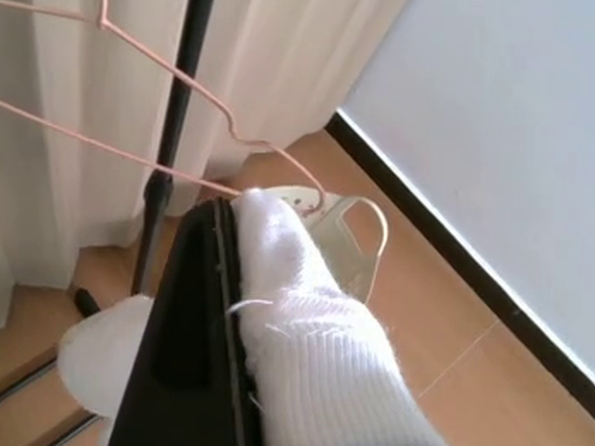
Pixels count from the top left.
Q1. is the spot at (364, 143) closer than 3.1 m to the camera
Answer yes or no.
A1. Yes

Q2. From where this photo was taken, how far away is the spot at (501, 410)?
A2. Roughly 1.64 m from the viewpoint.

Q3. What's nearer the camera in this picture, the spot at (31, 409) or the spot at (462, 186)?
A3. The spot at (31, 409) is nearer the lens.

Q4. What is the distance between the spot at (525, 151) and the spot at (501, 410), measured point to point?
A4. Around 0.70 m.

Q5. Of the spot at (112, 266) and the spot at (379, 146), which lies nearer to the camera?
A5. The spot at (112, 266), by the look of it.

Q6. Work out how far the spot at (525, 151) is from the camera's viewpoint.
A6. The spot at (525, 151) sits about 1.50 m away.

